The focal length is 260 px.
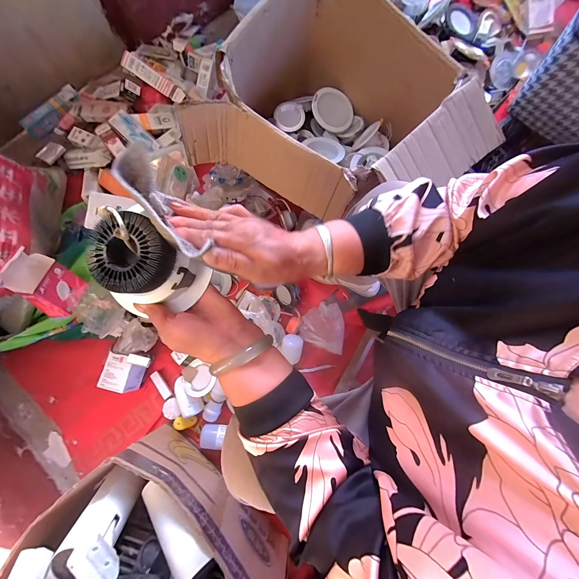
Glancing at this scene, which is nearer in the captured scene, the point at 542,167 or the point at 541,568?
the point at 541,568

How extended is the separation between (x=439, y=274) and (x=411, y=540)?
24.5 cm

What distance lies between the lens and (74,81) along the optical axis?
1035mm

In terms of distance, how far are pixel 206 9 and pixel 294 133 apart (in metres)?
0.777

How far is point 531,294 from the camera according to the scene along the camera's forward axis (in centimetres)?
19.0

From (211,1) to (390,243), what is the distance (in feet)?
4.715

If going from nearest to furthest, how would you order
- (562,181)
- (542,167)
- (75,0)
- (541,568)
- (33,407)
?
(541,568), (562,181), (542,167), (33,407), (75,0)

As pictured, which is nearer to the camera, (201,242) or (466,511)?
(466,511)

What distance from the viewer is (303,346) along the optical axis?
0.765 meters

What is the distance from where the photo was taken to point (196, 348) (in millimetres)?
267

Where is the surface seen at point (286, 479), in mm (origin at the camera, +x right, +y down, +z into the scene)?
(-3, 178, 249)

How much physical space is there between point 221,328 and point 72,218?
0.907 meters

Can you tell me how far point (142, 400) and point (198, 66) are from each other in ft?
3.709

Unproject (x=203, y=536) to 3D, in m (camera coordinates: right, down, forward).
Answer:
(-0.149, 0.428, 0.458)

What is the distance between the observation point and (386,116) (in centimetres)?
84.7

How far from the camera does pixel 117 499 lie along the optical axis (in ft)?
1.638

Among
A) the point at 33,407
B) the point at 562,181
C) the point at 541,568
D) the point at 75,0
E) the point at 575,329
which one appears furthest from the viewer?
the point at 75,0

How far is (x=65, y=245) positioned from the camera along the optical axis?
891mm

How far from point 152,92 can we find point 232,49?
44.9 cm

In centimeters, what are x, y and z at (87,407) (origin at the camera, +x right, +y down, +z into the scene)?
(-57.0, 33.4, 74.8)

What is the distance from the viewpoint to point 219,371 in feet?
0.881

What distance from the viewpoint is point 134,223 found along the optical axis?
25.1 cm
